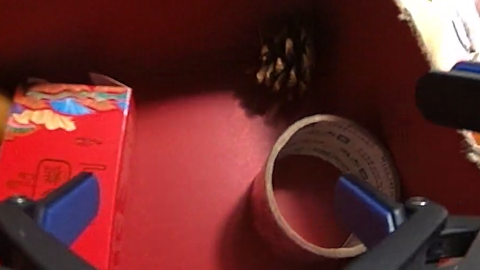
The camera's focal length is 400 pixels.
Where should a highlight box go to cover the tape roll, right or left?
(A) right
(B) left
A
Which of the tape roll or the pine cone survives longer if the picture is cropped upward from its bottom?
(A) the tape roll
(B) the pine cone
B
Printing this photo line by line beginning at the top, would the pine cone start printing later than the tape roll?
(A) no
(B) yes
A
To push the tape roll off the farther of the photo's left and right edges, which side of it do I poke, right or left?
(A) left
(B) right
B
